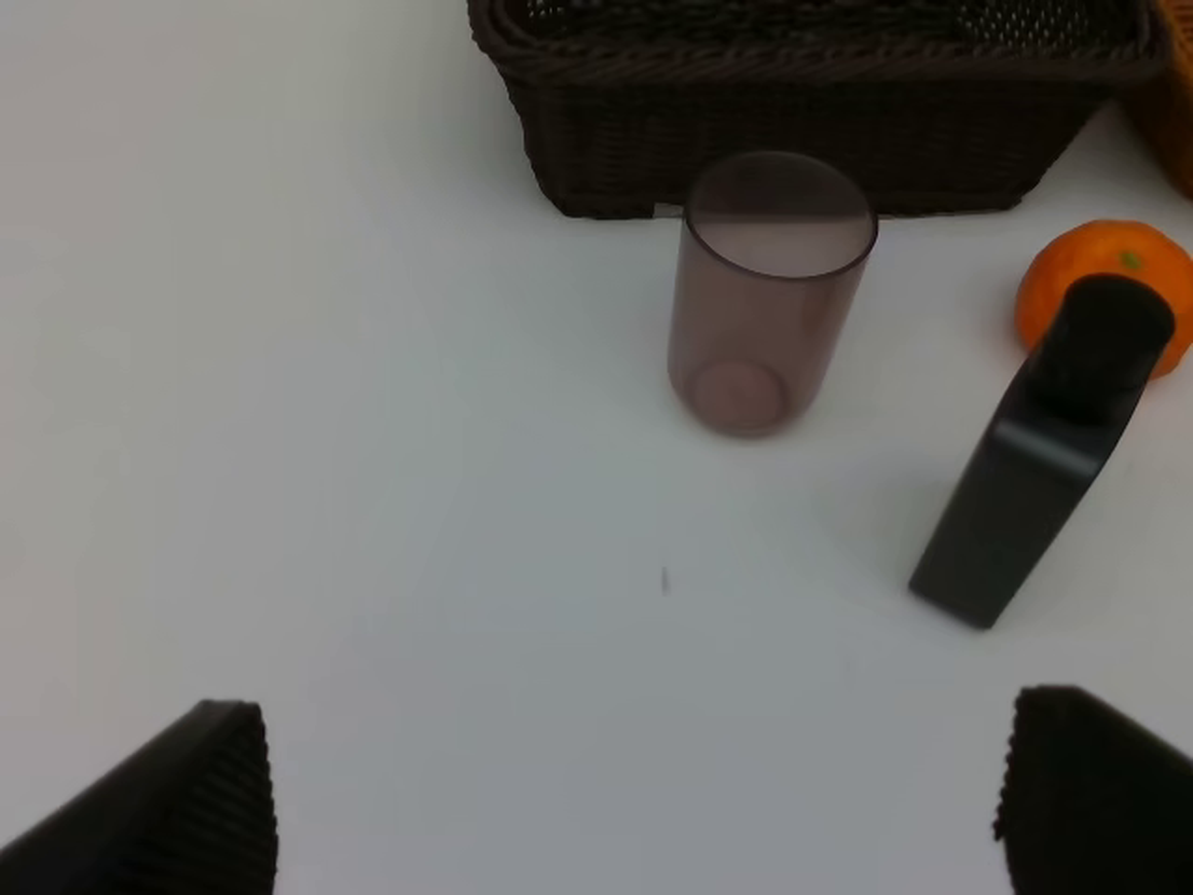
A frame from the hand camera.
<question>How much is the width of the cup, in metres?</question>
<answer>0.065 meters</answer>
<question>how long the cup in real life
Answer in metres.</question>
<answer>0.112 meters</answer>
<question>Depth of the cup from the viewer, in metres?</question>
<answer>0.385 meters</answer>
